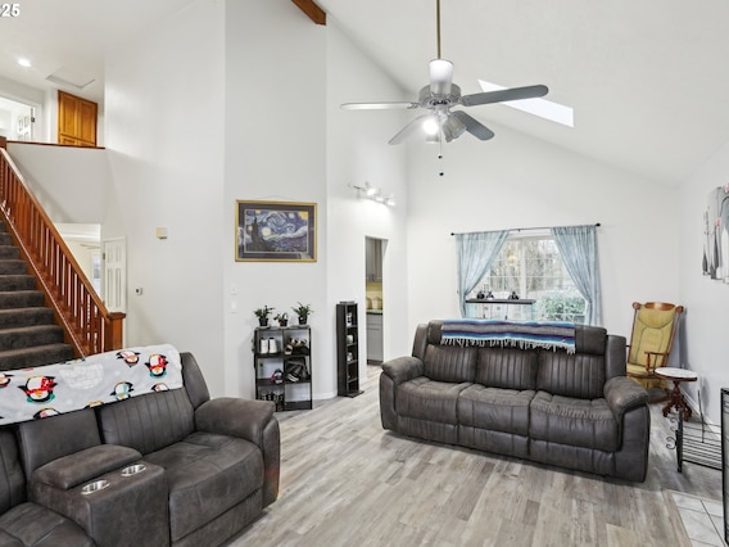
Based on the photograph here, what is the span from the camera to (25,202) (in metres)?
4.82

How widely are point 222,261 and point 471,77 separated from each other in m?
3.43

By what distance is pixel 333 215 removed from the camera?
16.8ft

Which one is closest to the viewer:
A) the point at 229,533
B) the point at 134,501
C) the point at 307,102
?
the point at 134,501

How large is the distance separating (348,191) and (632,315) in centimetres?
417

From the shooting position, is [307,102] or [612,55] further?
[307,102]

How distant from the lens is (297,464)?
128 inches

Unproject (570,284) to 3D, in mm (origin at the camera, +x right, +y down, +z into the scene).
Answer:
(2977, 158, 5818)

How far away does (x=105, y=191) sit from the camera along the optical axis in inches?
231

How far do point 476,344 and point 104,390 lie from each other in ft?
10.1

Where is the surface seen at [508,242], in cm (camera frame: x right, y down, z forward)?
(223, -49, 624)

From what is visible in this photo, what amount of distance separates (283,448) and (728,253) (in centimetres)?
402

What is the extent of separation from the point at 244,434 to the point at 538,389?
100 inches

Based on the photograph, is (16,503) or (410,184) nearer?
(16,503)

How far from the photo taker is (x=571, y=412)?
3013mm

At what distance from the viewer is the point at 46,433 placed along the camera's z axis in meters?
2.07

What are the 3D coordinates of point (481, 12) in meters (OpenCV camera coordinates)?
(0.90, -1.99, 3.09)

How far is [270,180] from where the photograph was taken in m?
4.80

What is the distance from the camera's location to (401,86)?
677cm

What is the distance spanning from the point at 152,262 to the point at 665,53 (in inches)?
213

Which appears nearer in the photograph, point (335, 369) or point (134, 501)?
point (134, 501)

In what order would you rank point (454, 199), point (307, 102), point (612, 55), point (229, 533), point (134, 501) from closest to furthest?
point (134, 501)
point (229, 533)
point (612, 55)
point (307, 102)
point (454, 199)

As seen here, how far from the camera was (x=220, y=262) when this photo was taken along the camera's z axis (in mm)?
4540
